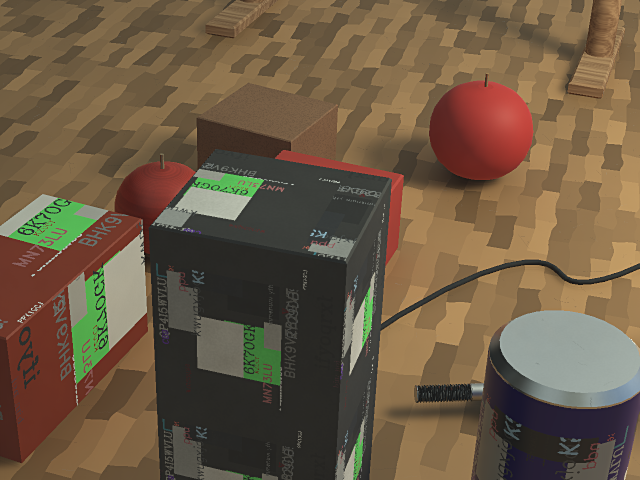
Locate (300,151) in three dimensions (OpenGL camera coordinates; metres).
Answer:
(-0.014, 0.062, -0.816)

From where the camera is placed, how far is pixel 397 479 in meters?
0.596

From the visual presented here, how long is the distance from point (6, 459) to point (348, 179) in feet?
0.890

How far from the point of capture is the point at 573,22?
3.871 feet

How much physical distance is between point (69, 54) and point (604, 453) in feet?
2.371

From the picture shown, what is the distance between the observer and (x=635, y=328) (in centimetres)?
71.9

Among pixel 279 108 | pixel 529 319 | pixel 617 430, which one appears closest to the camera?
pixel 617 430

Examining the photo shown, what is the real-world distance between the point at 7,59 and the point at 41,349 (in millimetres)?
526

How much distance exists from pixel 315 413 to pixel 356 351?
1.09 inches

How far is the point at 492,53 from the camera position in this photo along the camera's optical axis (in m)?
1.100

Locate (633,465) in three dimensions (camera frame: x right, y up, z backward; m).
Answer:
(0.163, -0.118, -0.611)

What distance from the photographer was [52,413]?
612mm

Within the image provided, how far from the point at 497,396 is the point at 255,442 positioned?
10.9 cm

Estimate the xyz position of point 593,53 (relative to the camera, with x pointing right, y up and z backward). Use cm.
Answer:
(24.9, 17.0, -106.9)

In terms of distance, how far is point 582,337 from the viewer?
49.7 centimetres

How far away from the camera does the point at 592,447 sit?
0.474 meters

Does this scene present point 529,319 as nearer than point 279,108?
Yes

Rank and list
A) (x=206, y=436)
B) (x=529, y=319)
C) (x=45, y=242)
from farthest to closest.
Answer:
(x=45, y=242)
(x=529, y=319)
(x=206, y=436)

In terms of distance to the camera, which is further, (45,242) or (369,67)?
(369,67)

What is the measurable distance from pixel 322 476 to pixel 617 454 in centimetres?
13.1

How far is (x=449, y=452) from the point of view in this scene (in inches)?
24.20

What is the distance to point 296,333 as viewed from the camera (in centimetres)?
40.6

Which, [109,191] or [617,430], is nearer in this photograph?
[617,430]
